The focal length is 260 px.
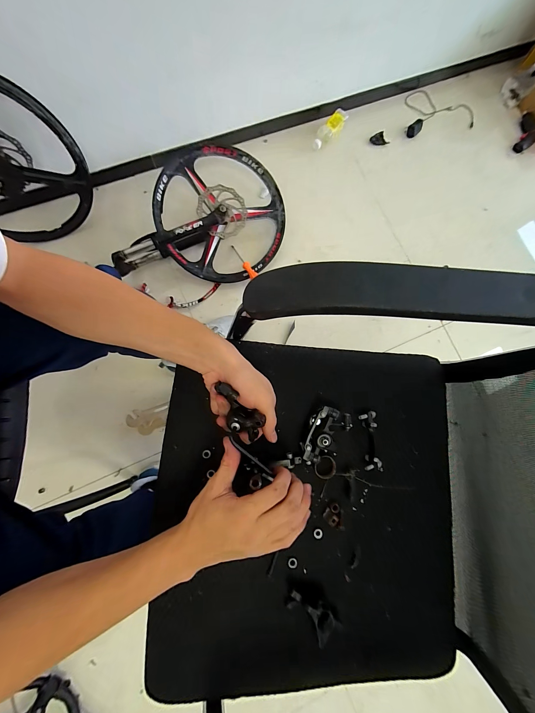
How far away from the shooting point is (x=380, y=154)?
3.436 feet

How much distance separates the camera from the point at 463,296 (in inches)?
8.71

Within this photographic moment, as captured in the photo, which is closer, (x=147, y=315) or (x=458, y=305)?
(x=458, y=305)

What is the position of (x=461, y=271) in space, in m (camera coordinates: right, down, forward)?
(0.168, -0.073, 0.227)

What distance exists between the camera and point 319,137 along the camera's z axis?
97.5 centimetres

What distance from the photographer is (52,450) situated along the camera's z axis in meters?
0.778

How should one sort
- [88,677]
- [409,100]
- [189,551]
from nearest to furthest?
[189,551], [88,677], [409,100]

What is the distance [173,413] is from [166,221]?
2.702 feet

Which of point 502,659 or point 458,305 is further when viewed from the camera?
point 502,659

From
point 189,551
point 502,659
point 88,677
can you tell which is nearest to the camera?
point 189,551

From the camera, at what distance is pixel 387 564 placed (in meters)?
0.377

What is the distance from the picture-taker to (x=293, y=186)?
1.083m

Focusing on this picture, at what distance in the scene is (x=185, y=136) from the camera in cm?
85.7

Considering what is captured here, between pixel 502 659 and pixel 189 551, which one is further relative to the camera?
pixel 502 659

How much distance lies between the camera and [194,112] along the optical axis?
2.574ft

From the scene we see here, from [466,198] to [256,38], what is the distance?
36.73 inches

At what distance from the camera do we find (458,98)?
1083 mm

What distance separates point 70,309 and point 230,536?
285mm

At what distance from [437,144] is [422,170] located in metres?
0.126

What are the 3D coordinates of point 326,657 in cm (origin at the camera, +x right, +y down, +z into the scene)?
(8.0, 40.6, 35.0)

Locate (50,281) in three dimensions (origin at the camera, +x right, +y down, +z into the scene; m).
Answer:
(-0.218, -0.074, 0.265)

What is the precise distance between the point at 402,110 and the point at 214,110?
0.777m

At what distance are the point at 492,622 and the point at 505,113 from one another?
172.2 centimetres
